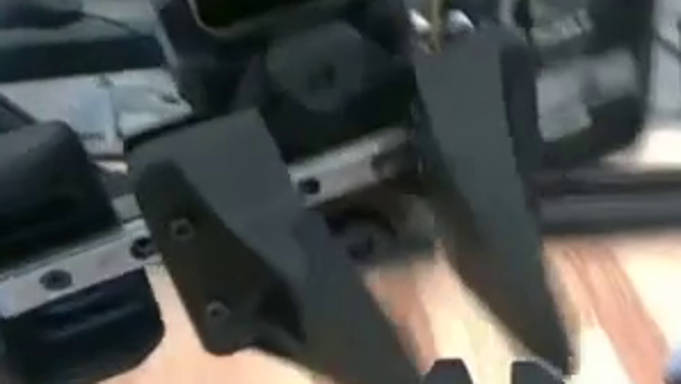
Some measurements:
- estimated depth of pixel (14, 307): 17.7 cm.
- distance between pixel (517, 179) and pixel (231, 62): 7.8 cm.
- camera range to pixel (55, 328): 18.4 cm.
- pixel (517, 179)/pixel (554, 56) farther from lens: Pixel (554, 56).
